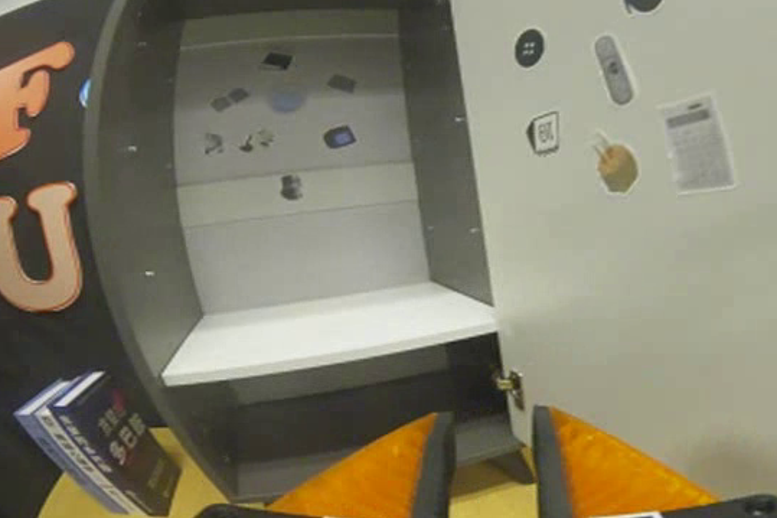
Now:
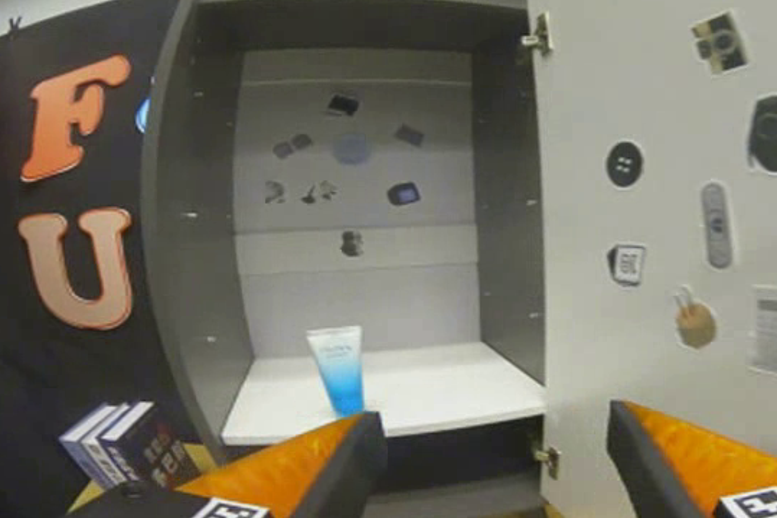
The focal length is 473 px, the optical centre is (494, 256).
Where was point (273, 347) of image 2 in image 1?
[219, 297]
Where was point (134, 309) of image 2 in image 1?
[84, 282]
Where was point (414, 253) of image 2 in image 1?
[353, 193]
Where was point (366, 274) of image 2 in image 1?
[308, 217]
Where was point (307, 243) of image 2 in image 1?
[247, 189]
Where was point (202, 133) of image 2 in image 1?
[146, 83]
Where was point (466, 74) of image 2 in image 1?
[393, 27]
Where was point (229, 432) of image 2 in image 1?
[169, 372]
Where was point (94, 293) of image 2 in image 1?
[45, 272]
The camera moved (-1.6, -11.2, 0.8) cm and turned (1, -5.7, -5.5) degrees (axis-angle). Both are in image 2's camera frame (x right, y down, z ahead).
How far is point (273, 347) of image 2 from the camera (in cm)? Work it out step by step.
Match in image 1: (219, 297)
Lens distortion: too large to triangulate
Depth by eye: about 66.6 cm
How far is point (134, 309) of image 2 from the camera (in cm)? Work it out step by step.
Match in image 1: (84, 282)
Lens distortion: too large to triangulate
Depth by eye: about 64.1 cm
